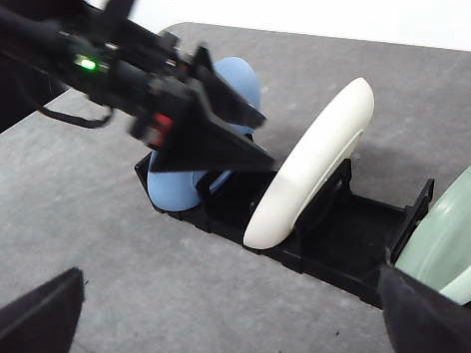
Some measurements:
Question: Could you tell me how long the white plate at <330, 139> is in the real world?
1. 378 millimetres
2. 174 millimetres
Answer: 2. 174 millimetres

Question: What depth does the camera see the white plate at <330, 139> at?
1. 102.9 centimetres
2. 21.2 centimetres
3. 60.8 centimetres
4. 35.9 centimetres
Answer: 4. 35.9 centimetres

